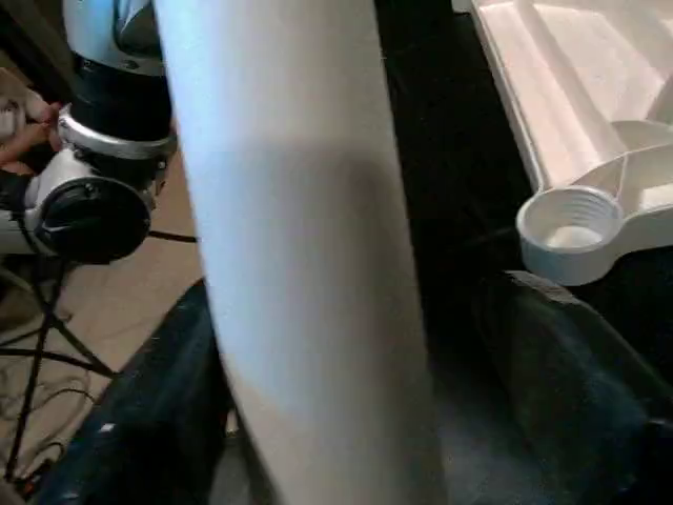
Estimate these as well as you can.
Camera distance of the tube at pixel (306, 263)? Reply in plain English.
The camera's distance to the tube at pixel (306, 263) comes out to 6.6cm.
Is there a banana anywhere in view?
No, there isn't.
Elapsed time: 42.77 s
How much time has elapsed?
42.77 s
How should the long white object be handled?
Grip it gently around its sides so it doesn't get crushed or slip.
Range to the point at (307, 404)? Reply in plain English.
Judging by eye, the point at (307, 404) is 6.7cm from the camera.
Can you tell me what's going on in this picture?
A gripper with dark fingers is around a long white cylindrical object, with a white plastic piece on a black surface to the right and part of a robot arm and some cables to the left.
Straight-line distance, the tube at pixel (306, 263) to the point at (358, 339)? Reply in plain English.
Taking depth into account, the tube at pixel (306, 263) and the point at (358, 339) are 1.5cm apart.
